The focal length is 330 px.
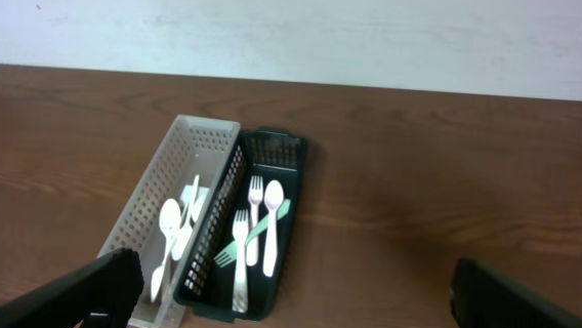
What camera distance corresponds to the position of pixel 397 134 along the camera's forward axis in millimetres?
664

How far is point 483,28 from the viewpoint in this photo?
1.947 ft

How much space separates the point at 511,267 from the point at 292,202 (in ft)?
1.14

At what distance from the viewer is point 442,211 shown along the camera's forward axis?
561 mm

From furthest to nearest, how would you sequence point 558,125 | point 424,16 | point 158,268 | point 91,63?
1. point 91,63
2. point 558,125
3. point 424,16
4. point 158,268

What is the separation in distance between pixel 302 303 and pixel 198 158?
0.34 metres

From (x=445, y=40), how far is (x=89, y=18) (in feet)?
2.46

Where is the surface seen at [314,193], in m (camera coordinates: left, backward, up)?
(-0.042, -0.599, -0.052)

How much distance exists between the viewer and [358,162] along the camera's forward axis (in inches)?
24.82

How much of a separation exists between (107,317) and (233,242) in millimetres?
464

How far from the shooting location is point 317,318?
1.574ft

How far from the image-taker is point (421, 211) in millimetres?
564

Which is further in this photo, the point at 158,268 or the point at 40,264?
the point at 40,264

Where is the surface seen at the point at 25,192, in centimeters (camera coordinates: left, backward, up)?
(51.3, -64.1, -5.4)

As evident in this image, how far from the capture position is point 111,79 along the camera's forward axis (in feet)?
2.71

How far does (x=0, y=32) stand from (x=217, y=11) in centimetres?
57.8

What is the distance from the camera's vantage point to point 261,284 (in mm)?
503

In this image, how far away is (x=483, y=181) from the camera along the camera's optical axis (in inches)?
23.17

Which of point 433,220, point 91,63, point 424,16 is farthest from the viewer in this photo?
point 91,63

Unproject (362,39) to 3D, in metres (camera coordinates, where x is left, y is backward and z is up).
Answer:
(-0.142, -0.654, 0.248)

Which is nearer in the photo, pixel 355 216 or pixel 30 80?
pixel 355 216

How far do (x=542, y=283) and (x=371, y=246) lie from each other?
250 mm
